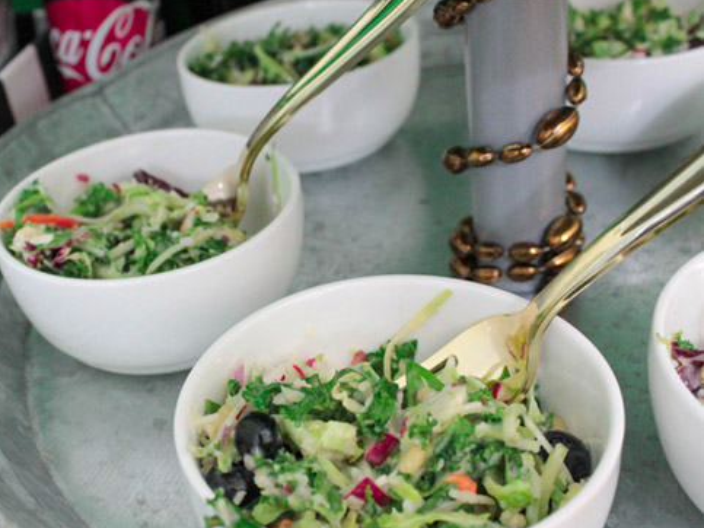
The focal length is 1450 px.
The white ceramic bowl at 171,295 — how wide is it in reality? Answer: That'd be about 10.7 centimetres.
